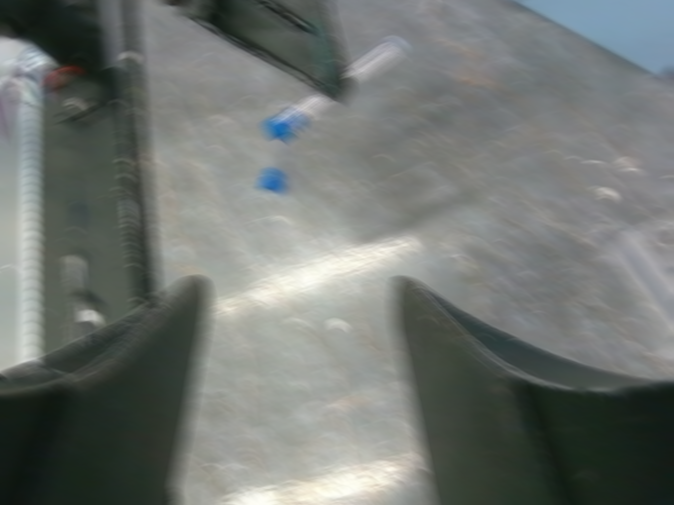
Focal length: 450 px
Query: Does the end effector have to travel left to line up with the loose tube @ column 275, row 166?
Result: yes
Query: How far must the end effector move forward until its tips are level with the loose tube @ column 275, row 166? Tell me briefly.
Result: About 21.4 centimeters, forward only.
